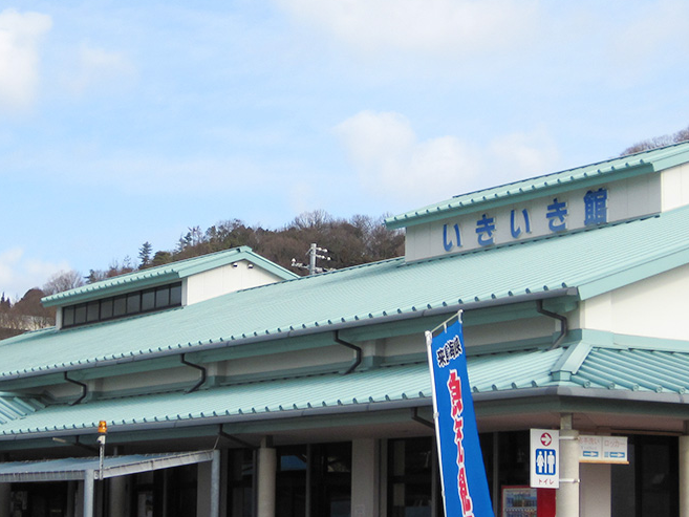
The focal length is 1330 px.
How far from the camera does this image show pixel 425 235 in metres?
26.8

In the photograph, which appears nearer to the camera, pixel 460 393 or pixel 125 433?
pixel 460 393

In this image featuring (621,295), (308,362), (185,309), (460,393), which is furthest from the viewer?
(185,309)

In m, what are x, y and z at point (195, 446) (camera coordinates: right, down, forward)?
(-2.72, 3.42, 24.32)

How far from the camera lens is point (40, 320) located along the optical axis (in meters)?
69.6

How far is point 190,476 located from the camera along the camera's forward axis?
86.2 feet

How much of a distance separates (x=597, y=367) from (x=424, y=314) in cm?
347

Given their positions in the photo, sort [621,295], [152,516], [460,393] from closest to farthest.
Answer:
[460,393] < [621,295] < [152,516]

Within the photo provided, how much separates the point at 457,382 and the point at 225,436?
12.6 m

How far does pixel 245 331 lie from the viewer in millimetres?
23772

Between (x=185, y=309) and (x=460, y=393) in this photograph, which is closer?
(x=460, y=393)

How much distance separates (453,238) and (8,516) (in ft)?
39.1

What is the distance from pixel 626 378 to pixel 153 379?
1190 cm

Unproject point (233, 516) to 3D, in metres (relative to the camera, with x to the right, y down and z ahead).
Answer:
(-2.09, 4.85, 25.12)

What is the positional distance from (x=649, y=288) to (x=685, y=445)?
2.43 m

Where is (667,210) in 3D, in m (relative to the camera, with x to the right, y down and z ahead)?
(5.51, -0.83, 22.97)

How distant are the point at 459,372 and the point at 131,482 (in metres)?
19.8

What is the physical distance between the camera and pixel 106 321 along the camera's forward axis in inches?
1444

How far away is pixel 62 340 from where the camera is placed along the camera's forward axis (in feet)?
116

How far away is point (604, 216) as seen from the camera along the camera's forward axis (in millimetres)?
23589

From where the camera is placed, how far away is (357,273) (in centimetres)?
2942

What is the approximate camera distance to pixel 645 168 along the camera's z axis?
899 inches

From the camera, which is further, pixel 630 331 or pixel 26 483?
pixel 26 483
